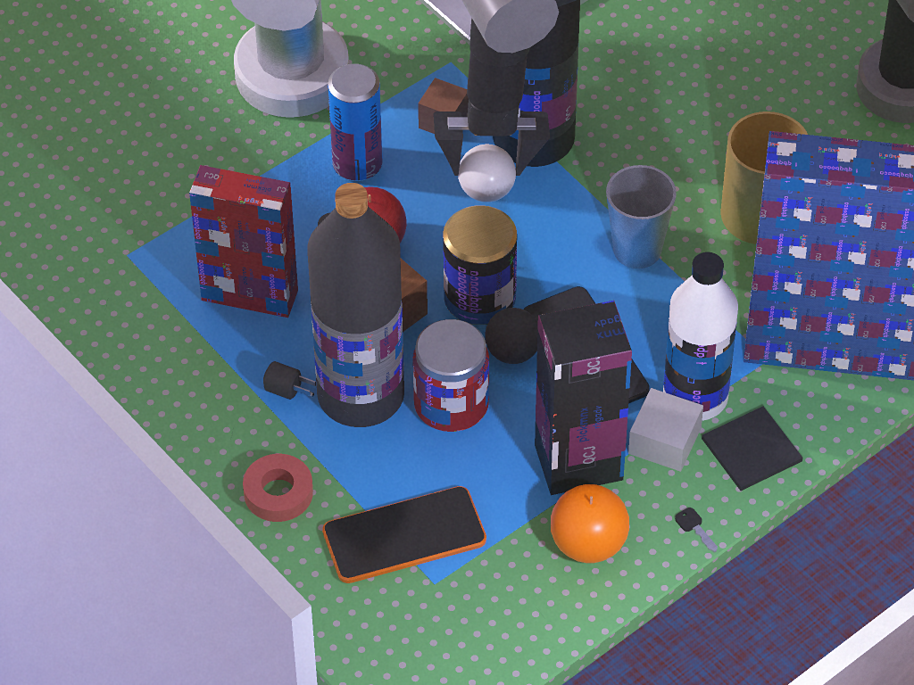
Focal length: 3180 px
1. In this image, is the phone near [403, 534] over 2.4 m away from the camera? (Y/N)
Y
2. please estimate depth for the block near [665, 429]
(Unit: m)
3.12 m
3. camera to the can near [355, 121] distance pls
(Unit: m)
3.28 m
4. How far apart, point to point, are the block near [665, 429] and the phone near [403, 534] (m)?
0.28 m
5. What's the additional depth of the surface at [690, 680] compared with the surface at [362, 136] (m)?
0.50 m
6. Depth reading at the box near [582, 396] (m)?
3.00 m
